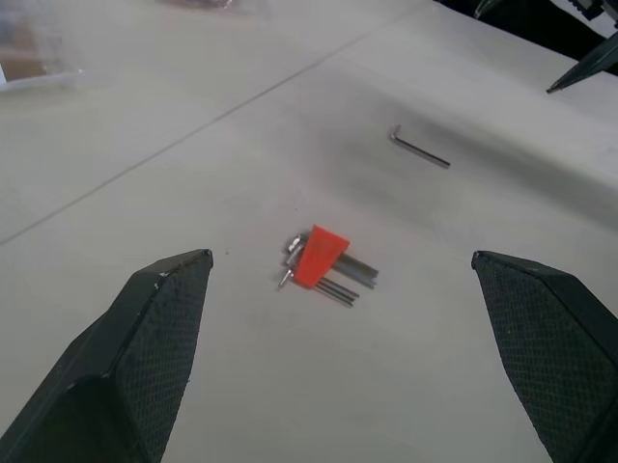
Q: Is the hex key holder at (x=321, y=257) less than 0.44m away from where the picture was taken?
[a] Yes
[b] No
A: a
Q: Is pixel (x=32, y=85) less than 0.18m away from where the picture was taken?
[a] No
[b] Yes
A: a
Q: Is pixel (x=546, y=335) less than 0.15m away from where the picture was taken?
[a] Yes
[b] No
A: a
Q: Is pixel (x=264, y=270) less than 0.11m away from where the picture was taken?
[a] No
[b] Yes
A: a
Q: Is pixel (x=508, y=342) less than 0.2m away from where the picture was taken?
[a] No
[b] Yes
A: b
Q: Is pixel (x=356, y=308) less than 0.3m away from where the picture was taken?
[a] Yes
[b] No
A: a
